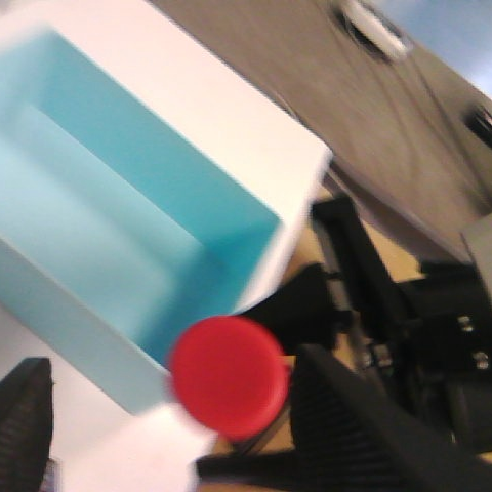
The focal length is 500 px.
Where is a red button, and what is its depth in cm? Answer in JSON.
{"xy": [230, 374], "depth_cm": 16.9}
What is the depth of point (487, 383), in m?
0.159
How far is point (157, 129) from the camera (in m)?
0.538
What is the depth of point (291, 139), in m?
0.786
